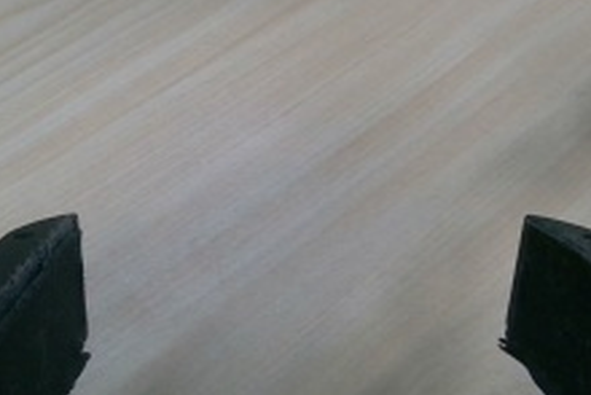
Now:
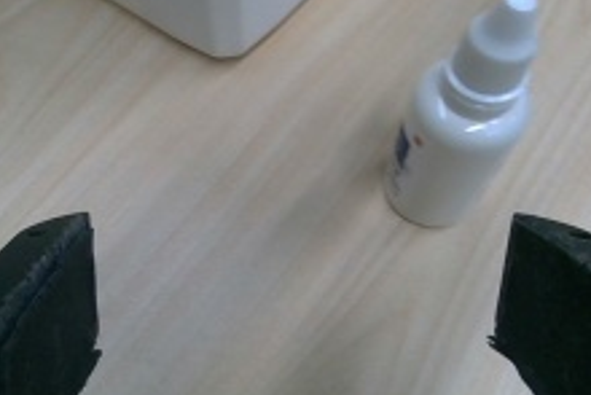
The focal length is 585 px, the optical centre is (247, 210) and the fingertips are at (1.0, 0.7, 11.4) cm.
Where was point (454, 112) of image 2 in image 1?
out of view
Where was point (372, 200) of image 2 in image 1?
out of view
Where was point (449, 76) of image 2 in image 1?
out of view
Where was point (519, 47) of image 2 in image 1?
out of view
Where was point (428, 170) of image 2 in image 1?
out of view
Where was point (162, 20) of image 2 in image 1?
out of view
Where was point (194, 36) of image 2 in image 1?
out of view
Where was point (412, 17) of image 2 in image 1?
out of view
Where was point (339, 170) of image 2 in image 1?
[573, 117]
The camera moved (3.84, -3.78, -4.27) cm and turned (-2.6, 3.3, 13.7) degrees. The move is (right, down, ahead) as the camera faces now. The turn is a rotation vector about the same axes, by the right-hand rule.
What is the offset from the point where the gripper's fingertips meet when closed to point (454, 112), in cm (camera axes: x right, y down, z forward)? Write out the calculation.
In image 1: out of view, so can't triangulate
Depth: about 14.8 cm
Right of the camera = (x - centre x) * depth / focal length = (454 - 247) * 14.8 / 585 = 5.2 cm
Down from the camera = (y - centre y) * depth / focal length = (112 - 210) * 14.8 / 585 = -2.5 cm
From the fingertips = (right, down, depth) - fingertips = (5.2, -2.5, 14.8) - (1.0, 0.7, 11.4) = (4.2, -3.2, 3.4) cm
Between the fingers? no
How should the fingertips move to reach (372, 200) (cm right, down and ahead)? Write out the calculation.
In image 1: out of view, so can't triangulate
Depth: about 19.8 cm
Right of the camera = (x - centre x) * depth / focal length = (372 - 247) * 19.8 / 585 = 4.2 cm
Down from the camera = (y - centre y) * depth / focal length = (200 - 210) * 19.8 / 585 = -0.3 cm
From the fingertips = (right, down, depth) - fingertips = (4.2, -0.3, 19.8) - (1.0, 0.7, 11.4) = (3.2, -1.0, 8.4) cm
Between the fingers? no
